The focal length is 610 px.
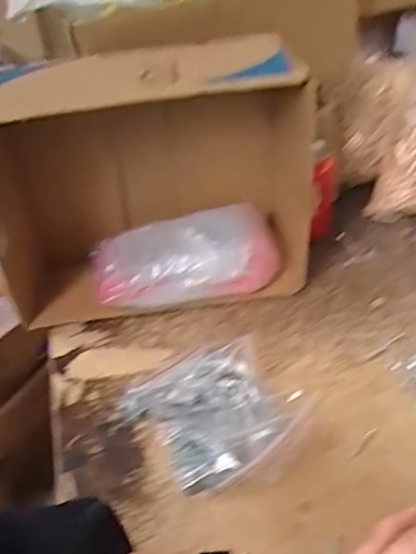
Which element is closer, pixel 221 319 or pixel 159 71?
pixel 159 71

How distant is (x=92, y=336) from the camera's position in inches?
26.13

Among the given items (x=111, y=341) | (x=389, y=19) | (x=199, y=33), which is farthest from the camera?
(x=389, y=19)

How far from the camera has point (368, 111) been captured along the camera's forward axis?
892 mm

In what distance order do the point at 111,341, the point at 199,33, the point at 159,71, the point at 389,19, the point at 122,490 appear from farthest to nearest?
1. the point at 389,19
2. the point at 199,33
3. the point at 111,341
4. the point at 159,71
5. the point at 122,490

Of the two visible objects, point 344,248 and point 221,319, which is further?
point 344,248

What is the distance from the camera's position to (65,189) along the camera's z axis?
0.685 metres

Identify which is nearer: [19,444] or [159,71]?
[159,71]

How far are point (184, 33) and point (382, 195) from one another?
324mm

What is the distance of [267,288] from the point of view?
0.686 metres

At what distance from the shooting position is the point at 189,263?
0.649 metres

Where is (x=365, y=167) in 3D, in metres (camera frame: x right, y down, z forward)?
(0.224, -0.155, 0.862)

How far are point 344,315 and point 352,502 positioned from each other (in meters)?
0.231

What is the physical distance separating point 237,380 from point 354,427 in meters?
0.111

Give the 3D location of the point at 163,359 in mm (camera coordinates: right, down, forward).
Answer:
(-46, 86, 622)

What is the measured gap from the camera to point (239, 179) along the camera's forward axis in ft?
2.477

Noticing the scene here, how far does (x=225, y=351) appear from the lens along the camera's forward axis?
585 mm

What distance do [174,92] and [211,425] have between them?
0.961 ft

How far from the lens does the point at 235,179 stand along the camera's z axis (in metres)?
0.753

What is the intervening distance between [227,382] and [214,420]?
0.147 ft

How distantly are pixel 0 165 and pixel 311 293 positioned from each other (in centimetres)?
35.3

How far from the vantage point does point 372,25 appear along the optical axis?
1.293 m

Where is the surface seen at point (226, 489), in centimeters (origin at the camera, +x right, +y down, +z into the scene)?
(1.5, 17.3, 48.5)
